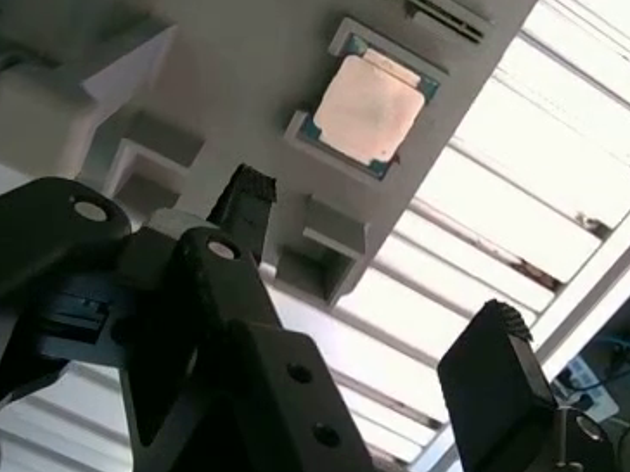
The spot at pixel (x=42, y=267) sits 92 millimetres from the camera.
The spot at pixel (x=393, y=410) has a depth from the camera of 428 millimetres.
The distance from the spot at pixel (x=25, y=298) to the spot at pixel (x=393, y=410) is 365 millimetres.
